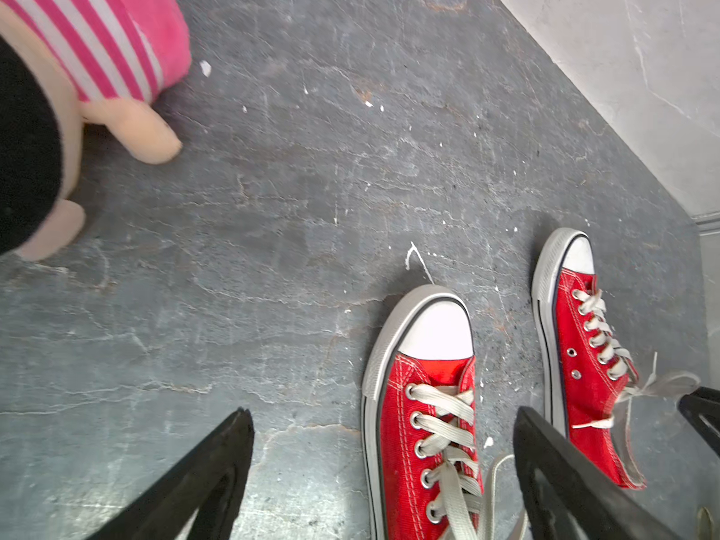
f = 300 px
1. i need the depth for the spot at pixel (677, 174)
approx. 58.1 centimetres
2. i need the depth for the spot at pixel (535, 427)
approx. 8.1 centimetres
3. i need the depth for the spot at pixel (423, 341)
approx. 21.7 centimetres
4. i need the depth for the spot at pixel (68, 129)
approx. 14.7 centimetres
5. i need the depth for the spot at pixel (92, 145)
approx. 18.6 centimetres
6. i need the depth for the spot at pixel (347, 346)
approx. 23.9 centimetres
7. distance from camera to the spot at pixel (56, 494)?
approx. 16.6 centimetres
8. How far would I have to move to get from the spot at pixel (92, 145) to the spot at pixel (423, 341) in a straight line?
approx. 23.4 centimetres
